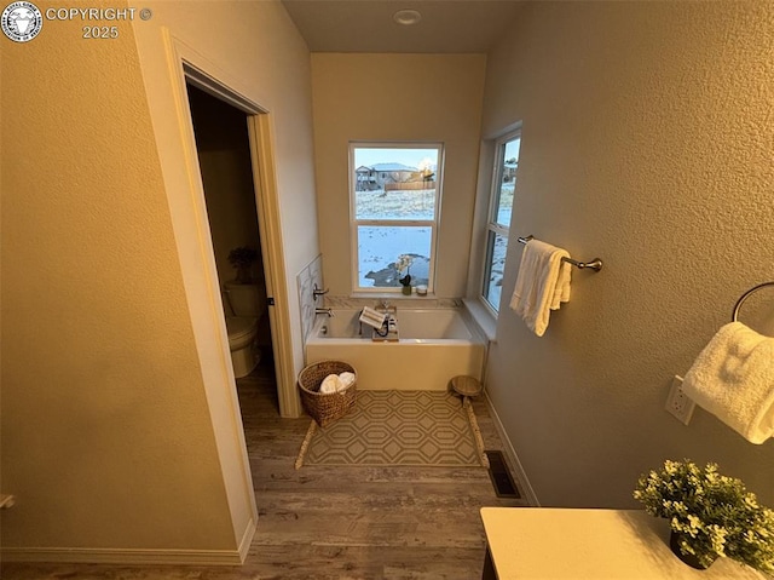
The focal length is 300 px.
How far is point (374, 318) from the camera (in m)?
2.564
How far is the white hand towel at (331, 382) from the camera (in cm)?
211.3
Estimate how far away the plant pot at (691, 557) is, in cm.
59.5
